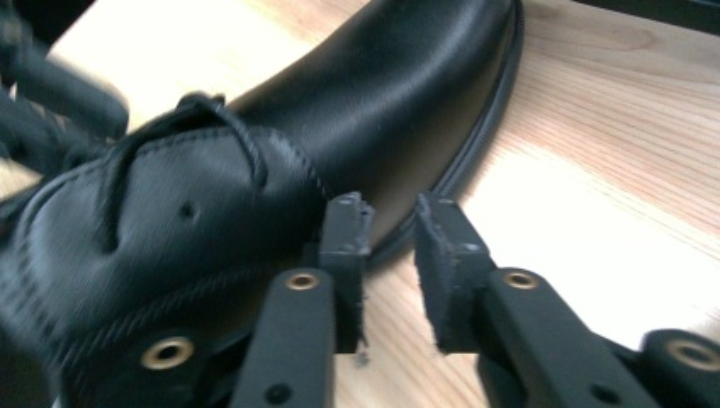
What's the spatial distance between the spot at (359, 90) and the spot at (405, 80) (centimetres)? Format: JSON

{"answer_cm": 3}

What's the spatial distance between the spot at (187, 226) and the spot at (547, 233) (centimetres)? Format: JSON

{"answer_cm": 13}

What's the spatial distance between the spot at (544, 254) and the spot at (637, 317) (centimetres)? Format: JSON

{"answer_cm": 3}

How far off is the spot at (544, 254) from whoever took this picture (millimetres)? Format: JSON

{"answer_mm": 141}

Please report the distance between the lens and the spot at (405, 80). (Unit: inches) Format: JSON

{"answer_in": 5}

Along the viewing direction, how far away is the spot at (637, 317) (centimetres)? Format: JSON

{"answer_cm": 12}

